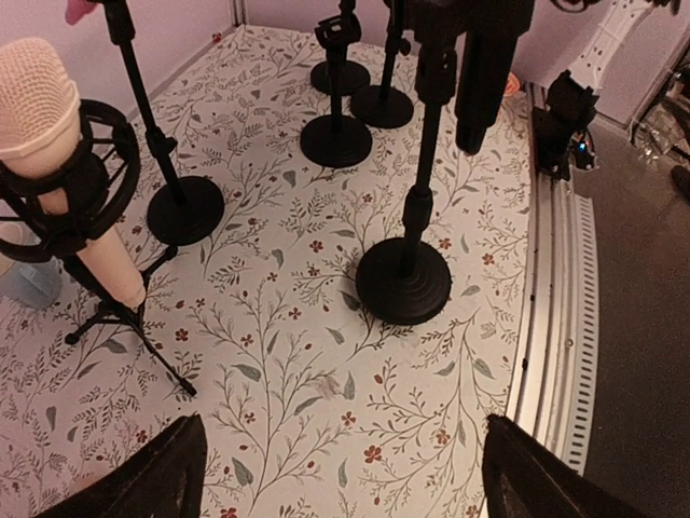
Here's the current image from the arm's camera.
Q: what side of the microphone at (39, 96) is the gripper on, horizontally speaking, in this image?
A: right
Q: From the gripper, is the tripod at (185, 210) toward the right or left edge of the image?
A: left
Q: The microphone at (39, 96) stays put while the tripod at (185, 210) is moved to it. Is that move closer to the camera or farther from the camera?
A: closer
